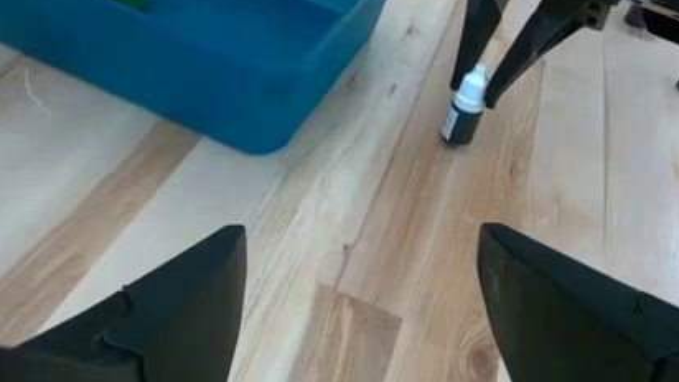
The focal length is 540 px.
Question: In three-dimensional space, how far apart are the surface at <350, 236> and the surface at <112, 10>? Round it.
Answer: 16 centimetres

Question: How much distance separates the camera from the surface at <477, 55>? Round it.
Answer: 29 centimetres

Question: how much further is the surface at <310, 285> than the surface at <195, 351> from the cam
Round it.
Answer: 16 centimetres

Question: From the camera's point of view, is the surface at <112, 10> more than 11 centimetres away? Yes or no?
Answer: Yes

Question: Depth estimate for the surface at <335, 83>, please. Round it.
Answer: 34 centimetres

